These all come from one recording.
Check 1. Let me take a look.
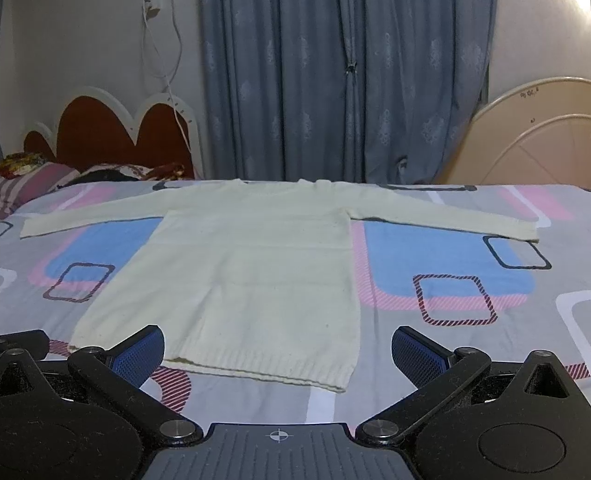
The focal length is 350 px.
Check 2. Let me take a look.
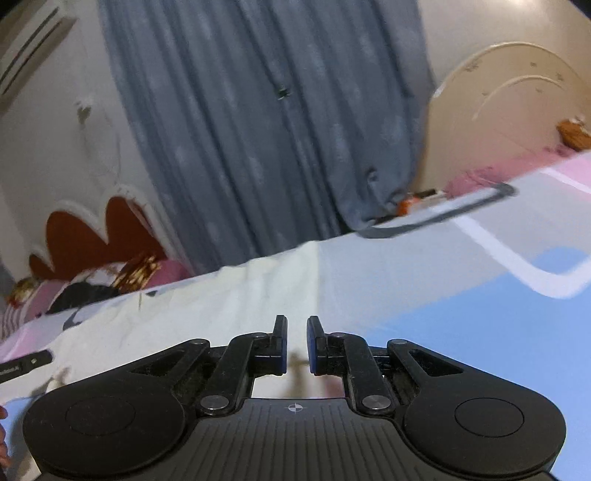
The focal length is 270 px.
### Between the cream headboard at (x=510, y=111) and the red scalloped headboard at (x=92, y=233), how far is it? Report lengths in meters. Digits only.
2.34

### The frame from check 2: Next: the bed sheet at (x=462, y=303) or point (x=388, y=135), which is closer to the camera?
bed sheet at (x=462, y=303)

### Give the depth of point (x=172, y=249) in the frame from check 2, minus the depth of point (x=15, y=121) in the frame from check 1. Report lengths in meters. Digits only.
-0.35

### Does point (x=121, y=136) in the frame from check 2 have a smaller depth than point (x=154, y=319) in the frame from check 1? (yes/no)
no

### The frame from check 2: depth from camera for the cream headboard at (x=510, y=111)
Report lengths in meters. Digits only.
0.91

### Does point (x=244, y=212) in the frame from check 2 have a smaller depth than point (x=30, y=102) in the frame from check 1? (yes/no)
yes

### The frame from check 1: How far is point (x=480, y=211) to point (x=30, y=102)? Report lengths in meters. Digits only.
2.50

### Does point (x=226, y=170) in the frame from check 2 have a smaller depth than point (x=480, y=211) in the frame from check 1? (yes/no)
no

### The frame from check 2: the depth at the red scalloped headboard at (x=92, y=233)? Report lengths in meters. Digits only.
1.24

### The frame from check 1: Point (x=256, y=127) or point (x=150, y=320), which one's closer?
point (x=150, y=320)

